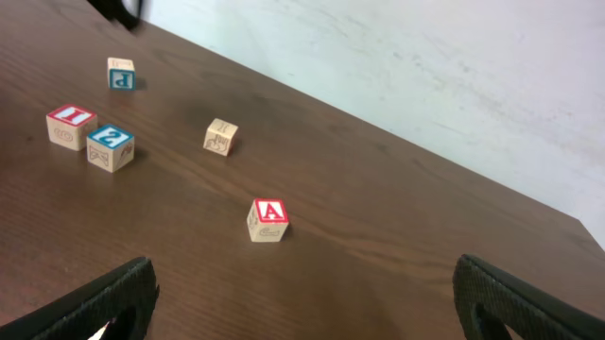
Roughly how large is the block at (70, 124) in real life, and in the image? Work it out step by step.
Physical size ≈ 4.1 cm
Opposite edges: (62, 146), (77, 107)
Apparent size = sqrt((77 - 62)^2 + (146 - 107)^2) = 42 px
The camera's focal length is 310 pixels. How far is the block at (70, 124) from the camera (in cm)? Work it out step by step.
Distance from the camera = focal length * physical size / apparent size = 310 * 4.1 / 42 = 30.3 cm
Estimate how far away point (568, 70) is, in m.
0.519
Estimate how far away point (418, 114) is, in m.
0.603
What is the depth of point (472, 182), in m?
0.578
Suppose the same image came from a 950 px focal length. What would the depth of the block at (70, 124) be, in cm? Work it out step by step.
Distance from the camera = focal length * physical size / apparent size = 950 * 4.1 / 42 = 92.7 cm
